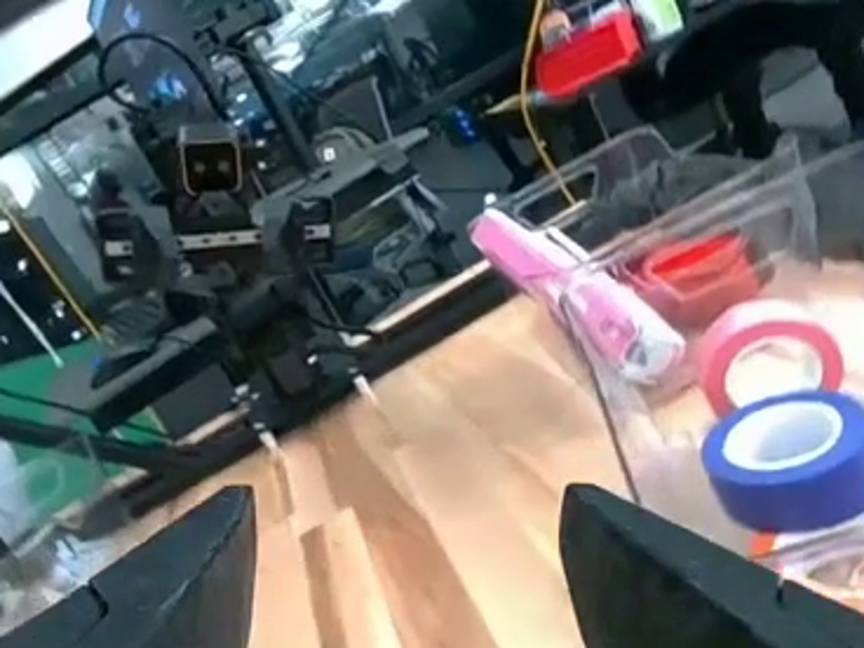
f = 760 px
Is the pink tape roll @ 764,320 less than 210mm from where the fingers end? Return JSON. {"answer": false}
